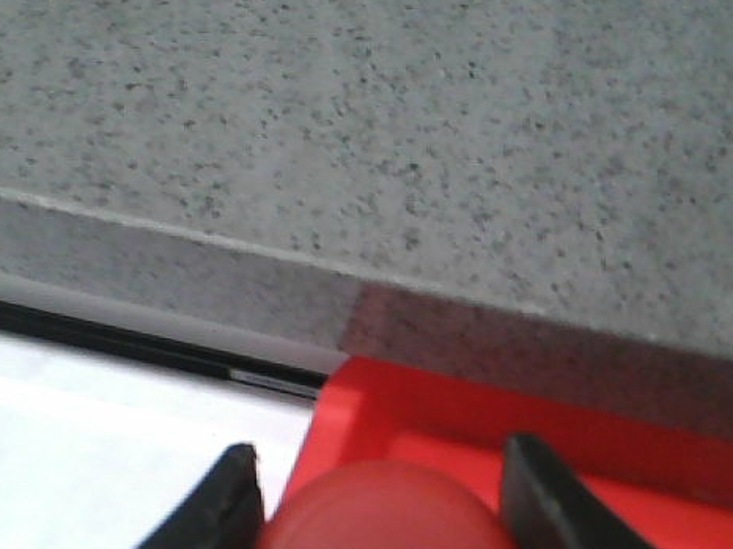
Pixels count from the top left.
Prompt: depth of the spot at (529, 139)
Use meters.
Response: approximately 0.243 m

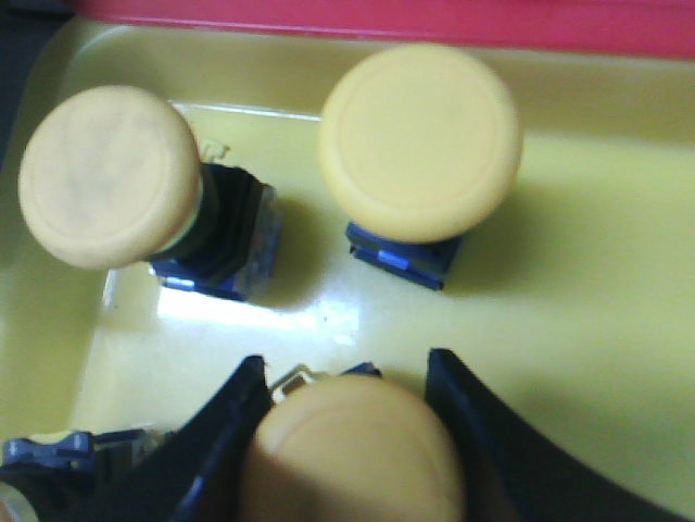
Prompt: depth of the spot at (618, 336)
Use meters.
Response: approximately 0.161 m

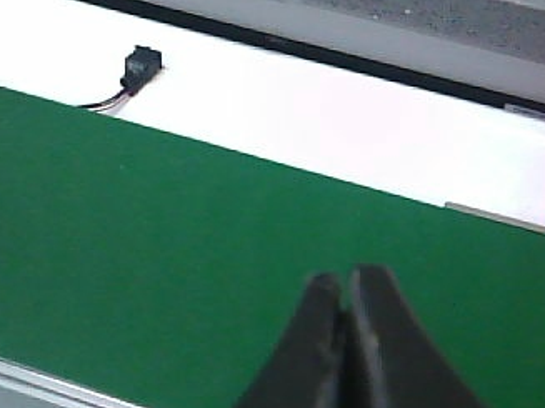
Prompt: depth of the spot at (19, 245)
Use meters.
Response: approximately 0.399 m

